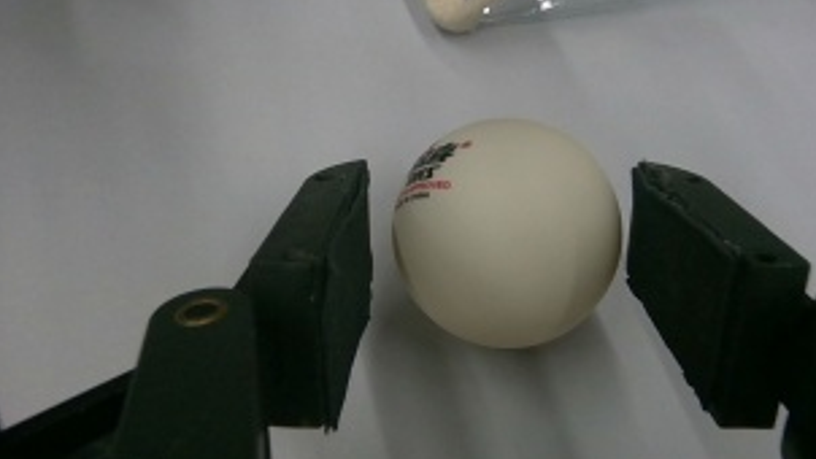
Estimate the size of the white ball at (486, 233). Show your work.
Actual span ≈ 3.3 cm
Endpoints: (393, 233), (620, 233)
Apparent span = 620 − 393 = 227 px
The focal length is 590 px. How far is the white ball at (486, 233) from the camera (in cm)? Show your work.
Distance from the camera = focal length × actual span / apparent span = 590 × 3.3 / 227 = 8.6 cm
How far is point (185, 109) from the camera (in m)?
0.134
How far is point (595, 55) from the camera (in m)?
0.146
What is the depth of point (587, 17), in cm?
15.2
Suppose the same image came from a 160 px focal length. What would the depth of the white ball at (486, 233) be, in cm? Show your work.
Distance from the camera = focal length × actual span / apparent span = 160 × 3.3 / 227 = 2.3 cm
